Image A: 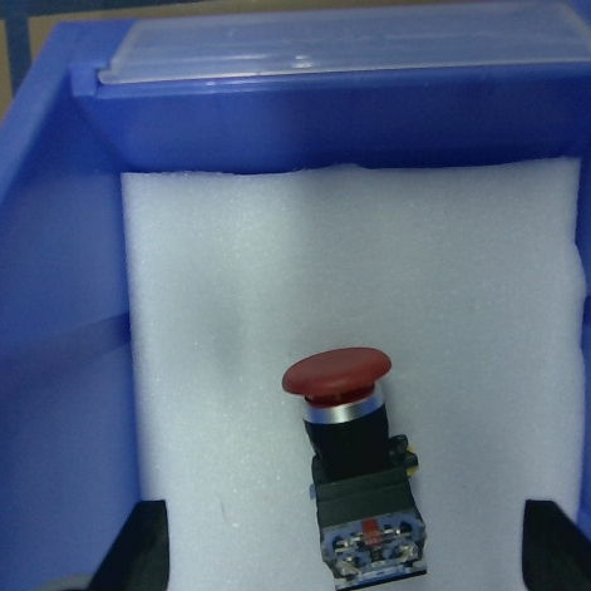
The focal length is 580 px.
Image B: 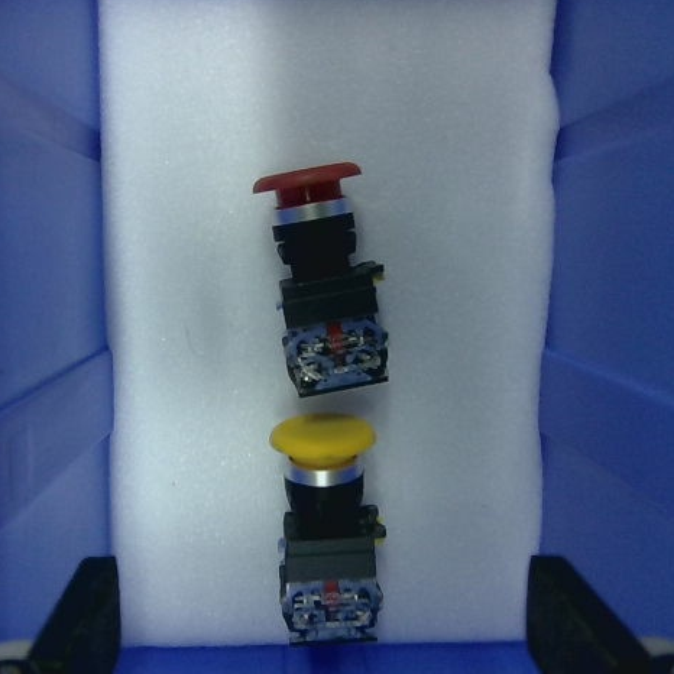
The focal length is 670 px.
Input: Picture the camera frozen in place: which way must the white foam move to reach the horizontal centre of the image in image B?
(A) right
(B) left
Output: (A) right
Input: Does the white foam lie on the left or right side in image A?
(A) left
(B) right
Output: (B) right
